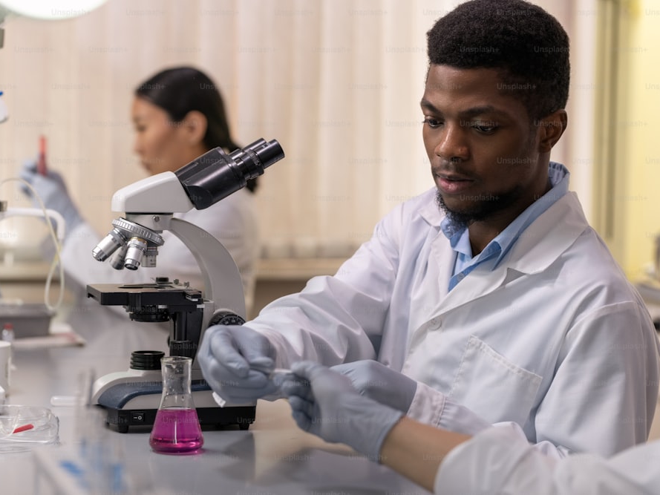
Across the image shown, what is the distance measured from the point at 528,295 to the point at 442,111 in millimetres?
321

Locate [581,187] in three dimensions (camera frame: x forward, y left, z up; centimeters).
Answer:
(375, -113, 27)

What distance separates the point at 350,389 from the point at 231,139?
2.10 metres

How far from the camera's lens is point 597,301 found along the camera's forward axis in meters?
1.22

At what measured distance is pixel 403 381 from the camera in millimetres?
1196

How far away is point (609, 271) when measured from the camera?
49.7 inches

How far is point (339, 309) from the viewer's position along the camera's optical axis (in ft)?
5.01

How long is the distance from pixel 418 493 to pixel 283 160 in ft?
7.91

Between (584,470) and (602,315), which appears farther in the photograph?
(602,315)

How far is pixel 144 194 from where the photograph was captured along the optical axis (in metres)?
1.30

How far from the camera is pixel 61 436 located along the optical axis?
4.19 ft

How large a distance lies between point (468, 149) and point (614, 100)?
8.45 ft

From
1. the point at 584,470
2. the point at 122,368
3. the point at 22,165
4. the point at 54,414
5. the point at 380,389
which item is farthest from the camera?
the point at 22,165

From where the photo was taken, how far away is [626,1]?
3561mm

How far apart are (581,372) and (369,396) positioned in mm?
304

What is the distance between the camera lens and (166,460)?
1.16 metres

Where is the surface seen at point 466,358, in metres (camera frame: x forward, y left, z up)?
(1.33, -0.22, -0.18)

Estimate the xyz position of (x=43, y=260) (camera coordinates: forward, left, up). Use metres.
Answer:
(3.26, 1.11, -0.05)

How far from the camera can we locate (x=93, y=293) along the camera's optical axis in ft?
4.53

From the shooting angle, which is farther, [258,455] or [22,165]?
[22,165]

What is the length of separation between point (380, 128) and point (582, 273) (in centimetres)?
230

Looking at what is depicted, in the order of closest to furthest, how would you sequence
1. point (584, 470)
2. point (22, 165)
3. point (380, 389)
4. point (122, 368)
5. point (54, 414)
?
point (584, 470) < point (380, 389) < point (54, 414) < point (122, 368) < point (22, 165)

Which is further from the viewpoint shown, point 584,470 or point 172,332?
point 172,332
